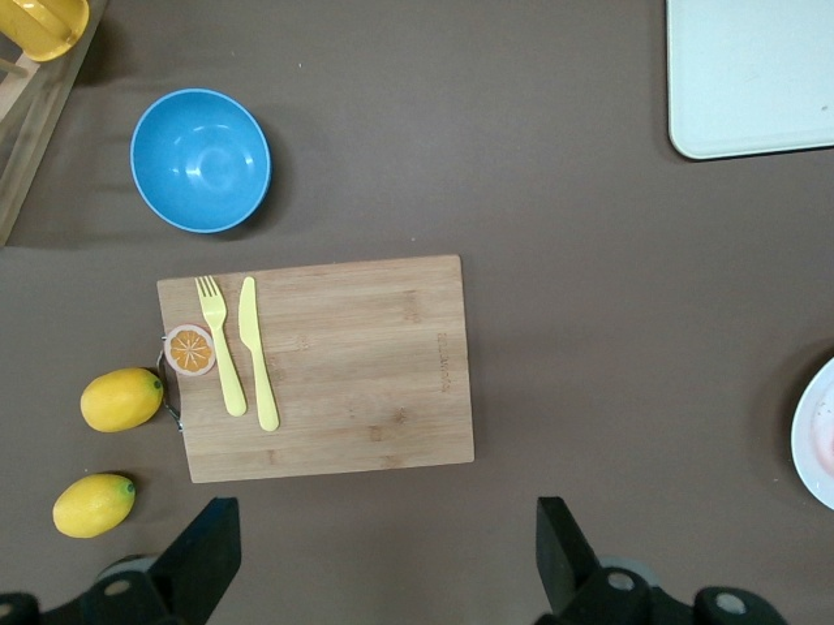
Tell me the distance from the viewpoint to the orange at <189, 345>. Report lengths in millimeters. Roughly is fine. Answer in a sentence.
It's 550 mm away.
Tell me the distance from the viewpoint to the cutting board at <362, 337>. Report lengths in millimeters. Roughly is fine. Answer in a sentence.
It's 554 mm away.
Tell me the distance from the viewpoint to the white plate at <812, 435>. Report lengths in millimeters. Roughly is fine. Answer in a sentence.
It's 576 mm away.
How wide must the gripper open to fit around the orange at <189, 345>, in millimeters? Roughly is fine. Tell me briefly.
Something like 55 mm.
Before I do anything, I need to know how wide the cutting board at <362, 337> is. Report lengths in millimeters. Roughly is fine. Tell me briefly.
323 mm wide.
